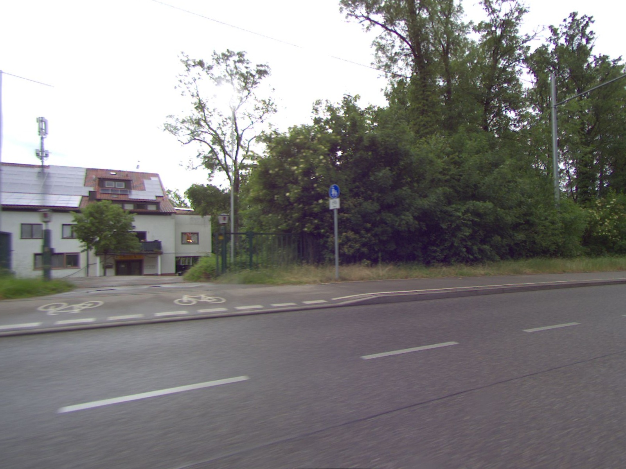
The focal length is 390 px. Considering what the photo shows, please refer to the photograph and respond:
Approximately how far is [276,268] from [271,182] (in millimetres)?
4393

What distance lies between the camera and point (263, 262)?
1441 centimetres

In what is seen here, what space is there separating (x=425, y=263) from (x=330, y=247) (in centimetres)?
447

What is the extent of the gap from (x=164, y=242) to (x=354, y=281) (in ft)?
124

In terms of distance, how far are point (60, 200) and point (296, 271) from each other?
38.9 m

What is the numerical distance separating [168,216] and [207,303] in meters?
40.0

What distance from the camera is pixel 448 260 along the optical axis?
16.5 meters

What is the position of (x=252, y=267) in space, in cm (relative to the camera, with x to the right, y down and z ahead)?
(-214, 114, 1395)

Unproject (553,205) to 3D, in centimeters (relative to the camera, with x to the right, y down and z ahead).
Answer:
(1294, -151, 1984)

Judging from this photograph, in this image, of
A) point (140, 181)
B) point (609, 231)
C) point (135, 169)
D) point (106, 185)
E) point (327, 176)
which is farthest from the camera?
point (135, 169)

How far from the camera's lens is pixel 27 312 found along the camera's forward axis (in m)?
6.80

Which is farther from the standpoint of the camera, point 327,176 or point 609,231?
point 609,231

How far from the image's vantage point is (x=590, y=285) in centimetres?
1074

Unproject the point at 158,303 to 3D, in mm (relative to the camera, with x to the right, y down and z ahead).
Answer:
(-2931, 1264, 7573)

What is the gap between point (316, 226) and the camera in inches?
590

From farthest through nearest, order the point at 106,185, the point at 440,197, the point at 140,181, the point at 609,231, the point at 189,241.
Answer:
1. the point at 140,181
2. the point at 106,185
3. the point at 189,241
4. the point at 609,231
5. the point at 440,197

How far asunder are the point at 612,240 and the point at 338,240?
22.3 meters

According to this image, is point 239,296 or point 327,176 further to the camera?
point 327,176

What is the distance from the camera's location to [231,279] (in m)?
11.9

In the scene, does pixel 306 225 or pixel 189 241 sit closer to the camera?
pixel 306 225

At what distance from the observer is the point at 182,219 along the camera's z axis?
4745 centimetres

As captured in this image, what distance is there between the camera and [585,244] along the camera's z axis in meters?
26.2

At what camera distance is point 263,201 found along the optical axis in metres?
15.4
